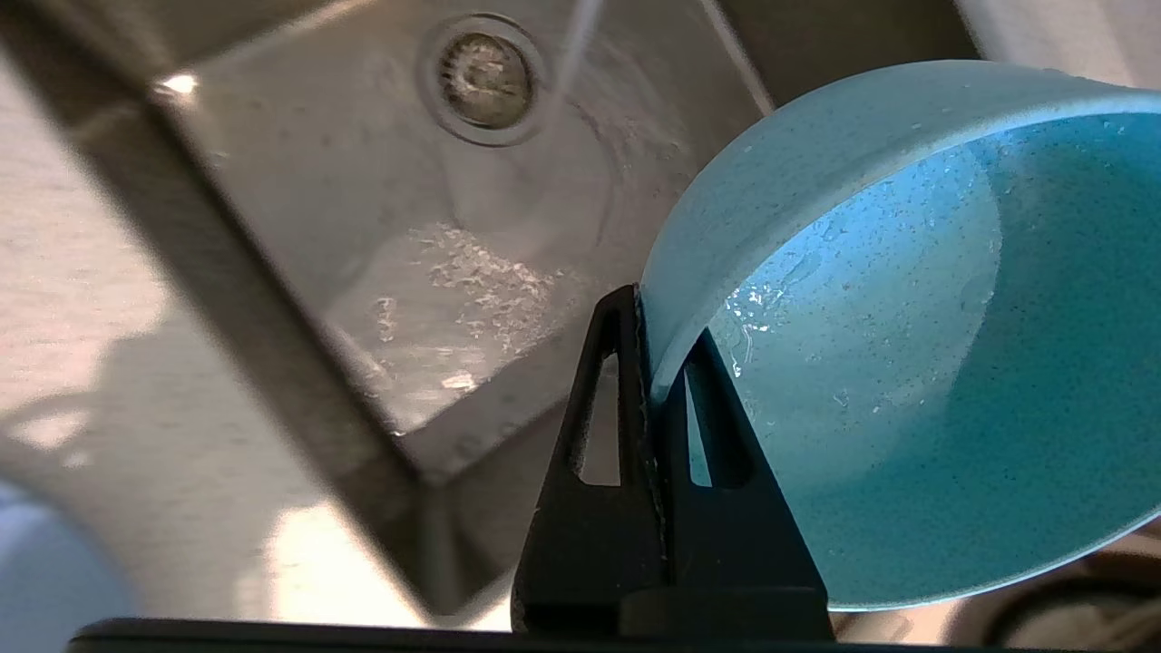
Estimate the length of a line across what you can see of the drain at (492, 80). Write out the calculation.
Real span ≈ 10.0 cm
Endpoints: (421, 68), (537, 88)
Apparent span = √((537 - 421)² + (88 - 68)²) = 118 px
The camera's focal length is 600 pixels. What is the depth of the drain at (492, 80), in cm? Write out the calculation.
Depth = focal length · real span / apparent span = 600 · 10.0 / 118 = 50.8 cm
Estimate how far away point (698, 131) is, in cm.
58.5
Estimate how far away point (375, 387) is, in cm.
47.3
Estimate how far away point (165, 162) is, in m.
0.36
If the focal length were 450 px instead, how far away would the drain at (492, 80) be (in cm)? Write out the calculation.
Depth = focal length · real span / apparent span = 450 · 10.0 / 118 = 38.1 cm
